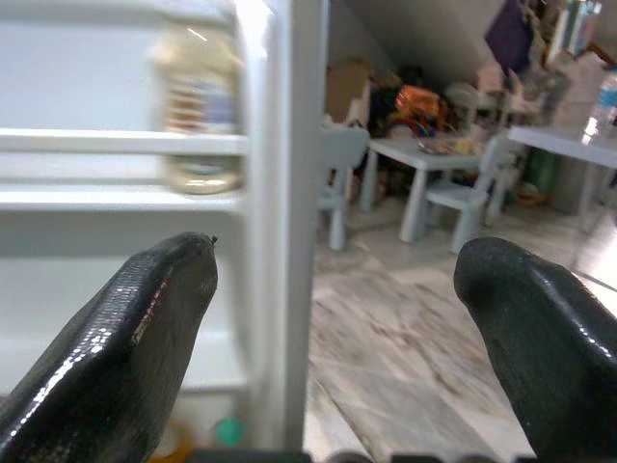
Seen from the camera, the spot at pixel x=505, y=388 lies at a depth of 8.4 cm.
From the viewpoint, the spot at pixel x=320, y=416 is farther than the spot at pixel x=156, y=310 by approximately 100.3 cm.
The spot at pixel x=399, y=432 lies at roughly 104.8 cm from the camera.
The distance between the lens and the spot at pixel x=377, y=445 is 101.9 cm.
